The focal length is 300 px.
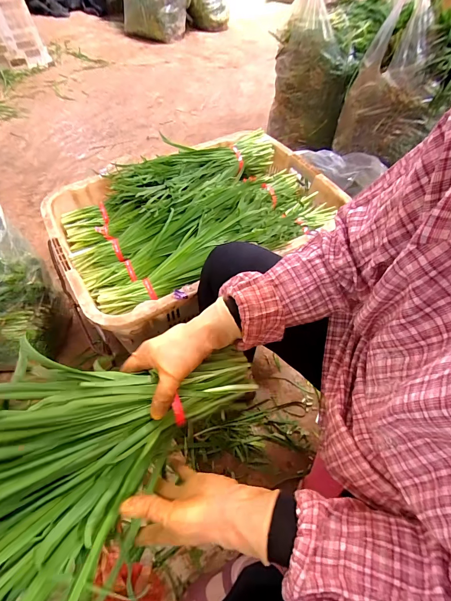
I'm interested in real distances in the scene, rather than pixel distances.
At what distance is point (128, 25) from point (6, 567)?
9.263 feet

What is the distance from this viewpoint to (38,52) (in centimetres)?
196.0

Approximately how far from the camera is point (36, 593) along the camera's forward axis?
28.2 cm

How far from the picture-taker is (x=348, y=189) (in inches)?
43.34

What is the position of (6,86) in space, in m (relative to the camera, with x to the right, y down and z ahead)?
(-1.325, -1.288, 1.805)

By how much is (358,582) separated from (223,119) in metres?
1.836

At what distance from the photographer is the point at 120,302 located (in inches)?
23.37

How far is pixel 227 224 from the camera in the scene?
652 millimetres

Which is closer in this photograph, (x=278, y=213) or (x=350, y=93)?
(x=278, y=213)

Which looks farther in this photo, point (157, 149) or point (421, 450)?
point (157, 149)

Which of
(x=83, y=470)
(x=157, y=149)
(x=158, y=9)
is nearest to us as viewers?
(x=83, y=470)

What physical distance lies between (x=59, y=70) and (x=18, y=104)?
494 mm

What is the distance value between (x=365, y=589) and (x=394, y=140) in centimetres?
113.2

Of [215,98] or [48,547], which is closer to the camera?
[48,547]

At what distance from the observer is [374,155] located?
1025mm

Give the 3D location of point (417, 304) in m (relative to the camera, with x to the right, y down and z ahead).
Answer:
(0.160, 0.004, 0.254)

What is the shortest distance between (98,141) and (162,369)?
1.557 metres

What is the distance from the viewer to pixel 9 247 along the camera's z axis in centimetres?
65.2

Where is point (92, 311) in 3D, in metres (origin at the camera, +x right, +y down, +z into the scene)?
(-0.248, 0.022, 0.548)

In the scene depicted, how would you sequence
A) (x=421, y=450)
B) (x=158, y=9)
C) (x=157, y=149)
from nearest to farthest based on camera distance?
(x=421, y=450), (x=157, y=149), (x=158, y=9)

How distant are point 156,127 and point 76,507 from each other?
1.751 meters

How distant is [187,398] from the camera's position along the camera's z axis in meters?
0.380

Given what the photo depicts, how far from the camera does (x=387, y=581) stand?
0.842 feet
